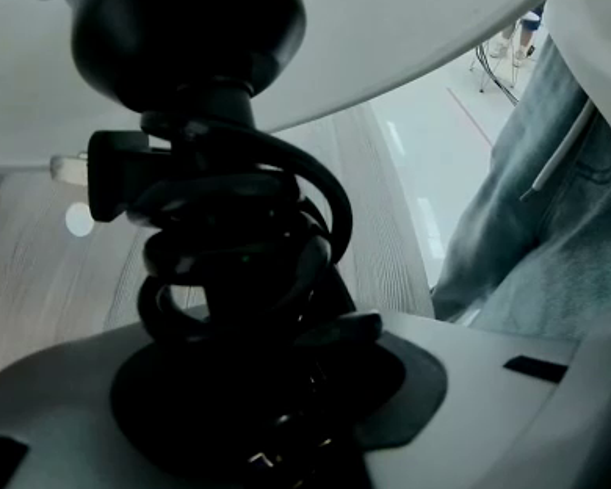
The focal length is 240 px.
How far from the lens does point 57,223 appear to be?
0.225 meters

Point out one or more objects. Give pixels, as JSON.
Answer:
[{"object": "black cord", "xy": [235, 235]}]

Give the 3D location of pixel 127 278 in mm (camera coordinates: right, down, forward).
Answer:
(-282, 68, 326)

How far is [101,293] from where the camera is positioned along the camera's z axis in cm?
30.6

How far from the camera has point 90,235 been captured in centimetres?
28.7

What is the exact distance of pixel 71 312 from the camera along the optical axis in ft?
0.832

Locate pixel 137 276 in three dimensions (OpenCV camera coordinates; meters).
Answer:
(-0.266, 0.064, 0.331)

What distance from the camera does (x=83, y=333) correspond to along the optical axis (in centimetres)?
27.2

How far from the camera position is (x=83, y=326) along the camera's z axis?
27.5cm

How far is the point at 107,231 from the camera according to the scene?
32.2cm

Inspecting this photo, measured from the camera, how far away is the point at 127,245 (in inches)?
13.69
